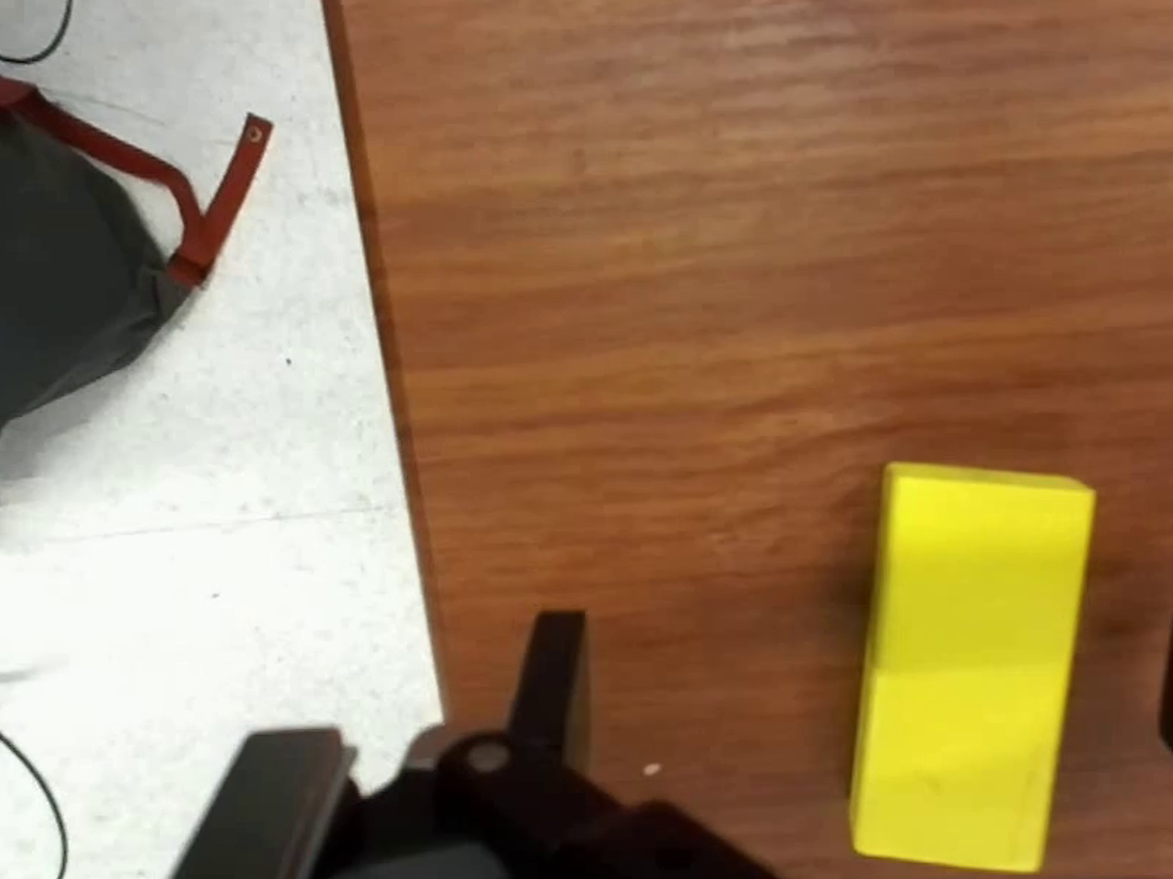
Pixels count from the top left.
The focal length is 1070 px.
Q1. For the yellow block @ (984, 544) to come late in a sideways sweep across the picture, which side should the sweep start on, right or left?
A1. Left

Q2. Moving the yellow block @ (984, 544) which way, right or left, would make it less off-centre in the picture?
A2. Left

